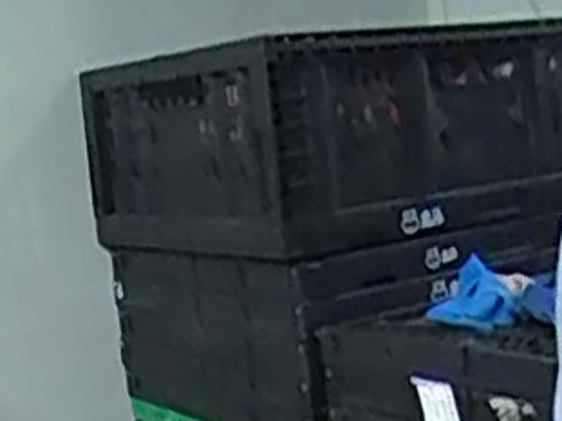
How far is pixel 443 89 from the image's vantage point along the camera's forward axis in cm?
118.8

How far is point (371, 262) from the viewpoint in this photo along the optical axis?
3.738ft

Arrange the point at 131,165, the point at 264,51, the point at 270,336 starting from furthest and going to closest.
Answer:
the point at 131,165 > the point at 270,336 > the point at 264,51

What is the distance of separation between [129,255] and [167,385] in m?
0.175

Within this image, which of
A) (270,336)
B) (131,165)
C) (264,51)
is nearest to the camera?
(264,51)

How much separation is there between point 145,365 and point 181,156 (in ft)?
0.925

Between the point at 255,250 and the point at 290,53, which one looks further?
the point at 255,250

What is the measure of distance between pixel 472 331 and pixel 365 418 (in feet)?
0.463

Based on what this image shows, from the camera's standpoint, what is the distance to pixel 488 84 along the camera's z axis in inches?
48.25

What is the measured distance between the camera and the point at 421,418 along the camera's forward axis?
0.999 meters

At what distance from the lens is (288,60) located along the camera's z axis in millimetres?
1040

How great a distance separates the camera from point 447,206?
1.196 metres

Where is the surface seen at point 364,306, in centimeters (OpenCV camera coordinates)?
(8.3, 9.7, 113.0)

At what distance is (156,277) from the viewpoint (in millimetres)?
1311

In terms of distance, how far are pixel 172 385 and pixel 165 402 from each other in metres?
0.042

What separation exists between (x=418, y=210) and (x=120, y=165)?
338 millimetres

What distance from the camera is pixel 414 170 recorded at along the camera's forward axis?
116.8cm

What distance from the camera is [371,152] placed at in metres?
1.129

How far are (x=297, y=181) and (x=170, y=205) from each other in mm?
214

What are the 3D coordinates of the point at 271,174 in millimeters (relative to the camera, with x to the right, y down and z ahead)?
(-9, -33, 1030)

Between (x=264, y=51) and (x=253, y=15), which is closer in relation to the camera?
(x=264, y=51)

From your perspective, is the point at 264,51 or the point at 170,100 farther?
the point at 170,100

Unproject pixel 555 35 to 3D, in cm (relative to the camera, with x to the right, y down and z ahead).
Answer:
(30.5, -19.5, 128.8)
